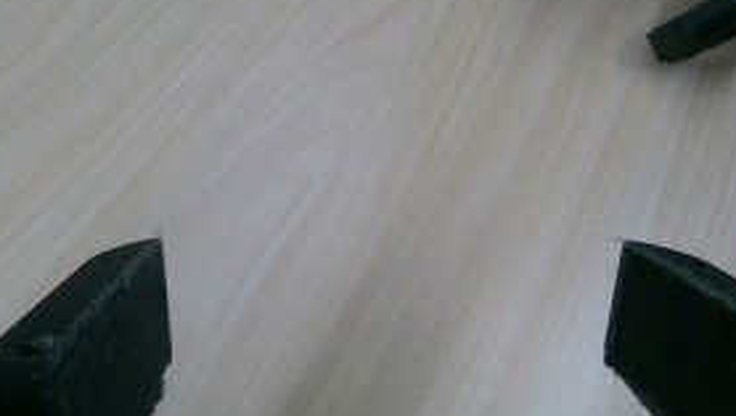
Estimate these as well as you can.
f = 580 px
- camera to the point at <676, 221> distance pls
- ~23.5 centimetres
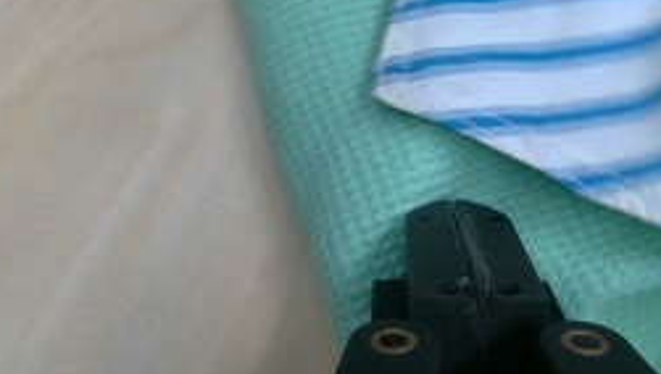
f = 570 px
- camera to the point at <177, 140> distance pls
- ~13.1 centimetres
